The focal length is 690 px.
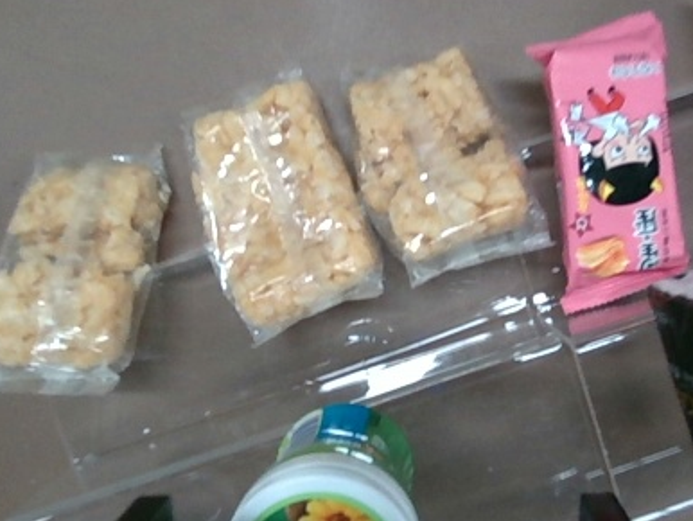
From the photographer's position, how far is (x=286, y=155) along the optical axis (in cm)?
32.0

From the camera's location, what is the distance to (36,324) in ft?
1.019

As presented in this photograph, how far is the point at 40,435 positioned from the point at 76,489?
0.108 feet

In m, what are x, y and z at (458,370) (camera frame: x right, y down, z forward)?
(0.057, 0.056, 0.345)

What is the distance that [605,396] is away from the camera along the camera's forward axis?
13.35 inches

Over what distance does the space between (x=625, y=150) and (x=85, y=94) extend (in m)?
0.263

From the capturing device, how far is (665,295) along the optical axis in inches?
9.14

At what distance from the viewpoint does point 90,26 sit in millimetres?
362

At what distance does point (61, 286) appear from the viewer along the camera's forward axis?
31.4 cm

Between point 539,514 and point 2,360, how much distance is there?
261 mm

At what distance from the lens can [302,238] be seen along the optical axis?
12.16 inches

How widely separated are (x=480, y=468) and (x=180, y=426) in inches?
6.05

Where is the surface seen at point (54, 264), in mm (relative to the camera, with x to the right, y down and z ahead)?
(-127, 2, 320)

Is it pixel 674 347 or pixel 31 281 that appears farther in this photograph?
pixel 31 281

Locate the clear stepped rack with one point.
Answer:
[455, 369]

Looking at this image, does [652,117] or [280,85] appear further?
[280,85]

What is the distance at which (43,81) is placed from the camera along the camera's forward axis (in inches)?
14.36

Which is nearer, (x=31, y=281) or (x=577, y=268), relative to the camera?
(x=577, y=268)
